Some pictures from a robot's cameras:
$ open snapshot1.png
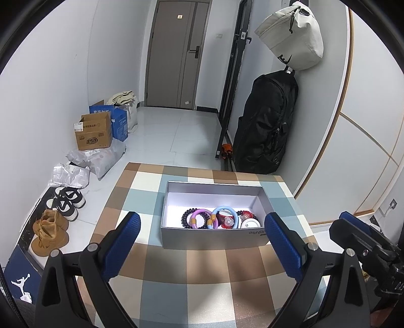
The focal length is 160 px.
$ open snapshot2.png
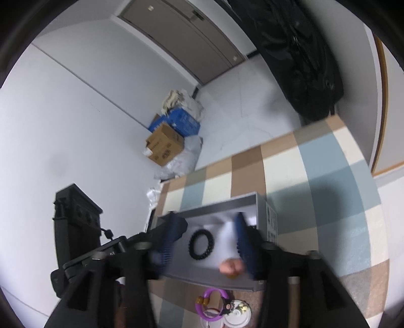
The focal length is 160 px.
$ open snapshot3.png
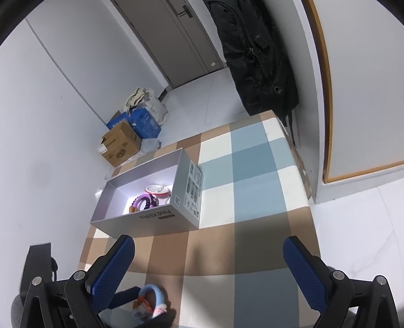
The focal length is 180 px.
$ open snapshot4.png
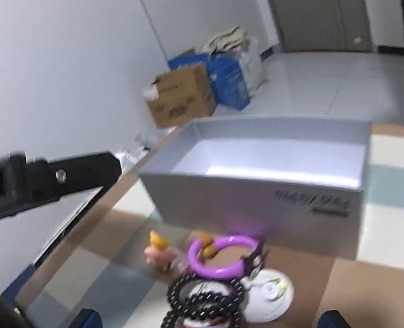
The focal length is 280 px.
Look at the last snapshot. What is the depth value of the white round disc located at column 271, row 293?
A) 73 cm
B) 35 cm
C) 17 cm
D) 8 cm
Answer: C
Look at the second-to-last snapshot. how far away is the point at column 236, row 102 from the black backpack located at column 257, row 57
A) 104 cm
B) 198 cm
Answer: A
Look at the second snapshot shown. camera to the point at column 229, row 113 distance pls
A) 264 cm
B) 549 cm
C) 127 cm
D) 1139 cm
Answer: C
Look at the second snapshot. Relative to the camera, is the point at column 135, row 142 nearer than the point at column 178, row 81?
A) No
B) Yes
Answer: B
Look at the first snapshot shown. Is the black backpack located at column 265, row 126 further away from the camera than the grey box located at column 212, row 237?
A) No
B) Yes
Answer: B
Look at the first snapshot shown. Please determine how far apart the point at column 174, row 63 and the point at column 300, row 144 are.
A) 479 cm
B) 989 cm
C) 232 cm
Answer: C
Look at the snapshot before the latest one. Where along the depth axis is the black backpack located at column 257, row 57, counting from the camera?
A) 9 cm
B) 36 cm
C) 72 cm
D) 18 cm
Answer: B
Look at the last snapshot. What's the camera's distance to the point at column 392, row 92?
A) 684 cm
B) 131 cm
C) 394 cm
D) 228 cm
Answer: B
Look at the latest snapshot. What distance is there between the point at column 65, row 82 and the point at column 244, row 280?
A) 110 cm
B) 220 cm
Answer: A
